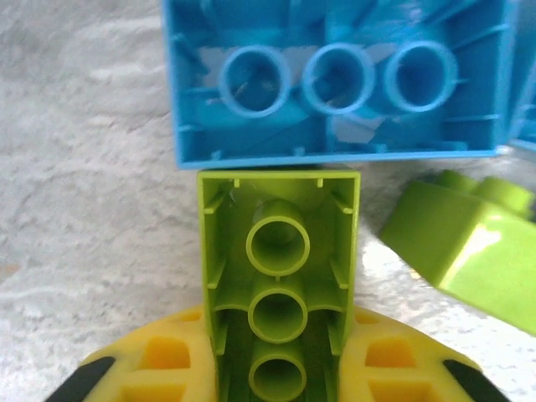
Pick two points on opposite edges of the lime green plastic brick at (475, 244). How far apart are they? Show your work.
True span ≈ 2.5 cm
Opposite edges: (452, 296), (506, 181)
Span in the image = sqrt((506 - 452)^2 + (296 - 181)^2) = 127 px
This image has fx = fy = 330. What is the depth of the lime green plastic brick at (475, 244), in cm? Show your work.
Depth = focal length * true span / span in the image = 330 * 2.5 / 127 = 6.5 cm
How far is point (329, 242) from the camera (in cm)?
8.0
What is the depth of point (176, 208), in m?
0.089
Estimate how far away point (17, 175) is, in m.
0.085
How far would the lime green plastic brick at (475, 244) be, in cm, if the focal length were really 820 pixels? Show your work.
Depth = focal length * true span / span in the image = 820 * 2.5 / 127 = 16.1 cm
